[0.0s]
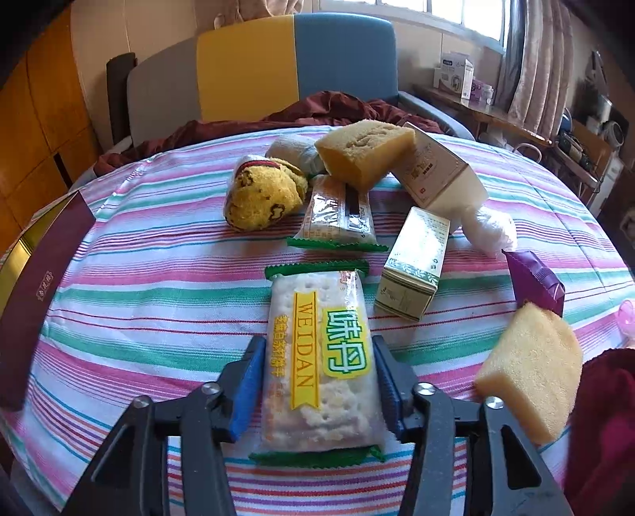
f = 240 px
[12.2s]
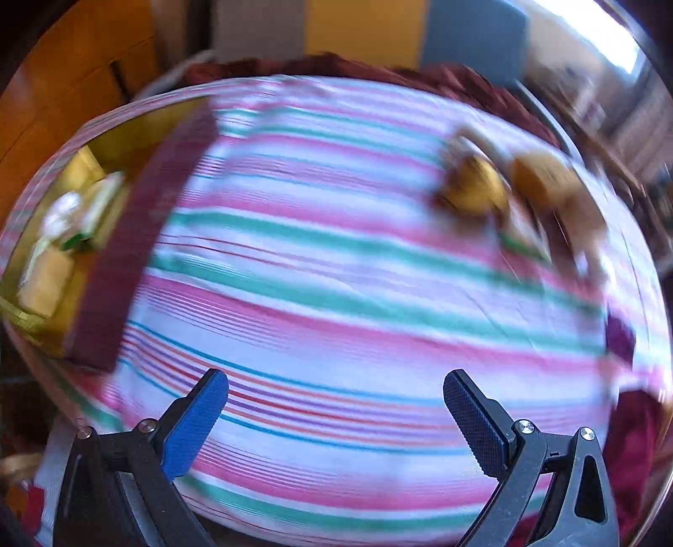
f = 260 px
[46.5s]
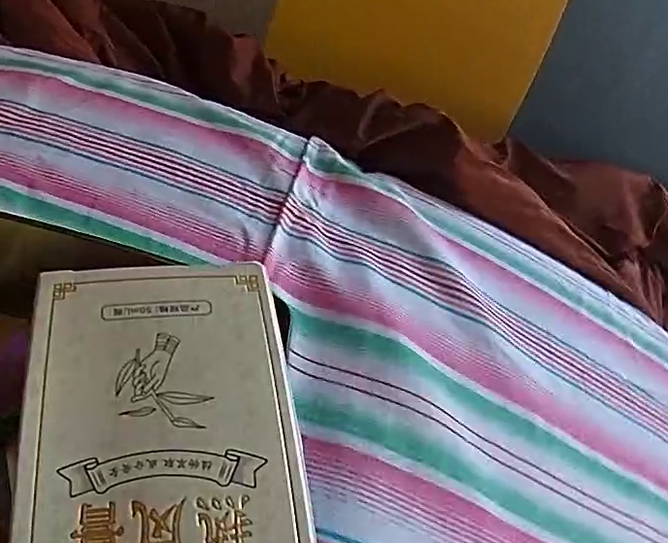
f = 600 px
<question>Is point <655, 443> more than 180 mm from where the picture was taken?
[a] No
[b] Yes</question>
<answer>[b]</answer>
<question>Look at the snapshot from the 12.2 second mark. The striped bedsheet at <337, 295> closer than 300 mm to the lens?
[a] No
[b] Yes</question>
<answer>[b]</answer>
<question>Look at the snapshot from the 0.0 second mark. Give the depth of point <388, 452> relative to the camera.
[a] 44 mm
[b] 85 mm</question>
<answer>[b]</answer>
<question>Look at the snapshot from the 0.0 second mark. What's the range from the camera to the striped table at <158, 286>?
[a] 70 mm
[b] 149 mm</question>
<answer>[b]</answer>
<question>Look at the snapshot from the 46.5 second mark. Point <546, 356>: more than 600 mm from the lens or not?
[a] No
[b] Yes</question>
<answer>[a]</answer>
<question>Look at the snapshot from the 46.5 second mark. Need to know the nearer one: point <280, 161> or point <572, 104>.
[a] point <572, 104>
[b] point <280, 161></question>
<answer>[b]</answer>
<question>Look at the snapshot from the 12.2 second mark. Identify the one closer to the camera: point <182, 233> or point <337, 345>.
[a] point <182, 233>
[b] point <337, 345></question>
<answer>[b]</answer>
